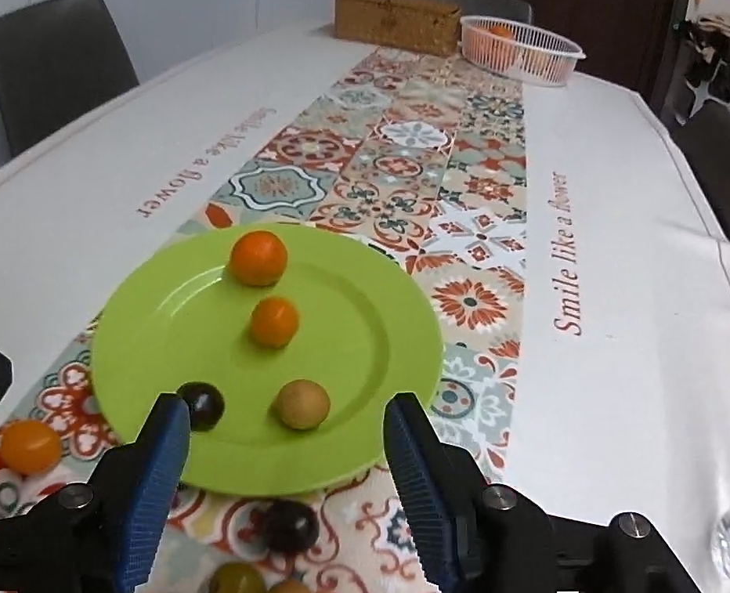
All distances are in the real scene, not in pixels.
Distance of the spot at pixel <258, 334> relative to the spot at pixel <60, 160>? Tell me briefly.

Approximately 15.5 inches.

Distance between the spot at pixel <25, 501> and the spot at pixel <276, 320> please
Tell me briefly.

Close to 7.5 inches.

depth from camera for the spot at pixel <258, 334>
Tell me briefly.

The spot at pixel <258, 334> sits about 11.7 inches away.

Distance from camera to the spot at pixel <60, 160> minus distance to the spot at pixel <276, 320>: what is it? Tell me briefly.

The spot at pixel <60, 160> is farther by 7.3 inches.

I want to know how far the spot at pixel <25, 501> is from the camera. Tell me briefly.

Somewhere near 8.1 inches.

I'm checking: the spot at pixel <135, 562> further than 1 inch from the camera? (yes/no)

Yes.

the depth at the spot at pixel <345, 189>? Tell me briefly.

Around 18.4 inches.

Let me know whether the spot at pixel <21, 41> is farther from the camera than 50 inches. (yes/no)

No.

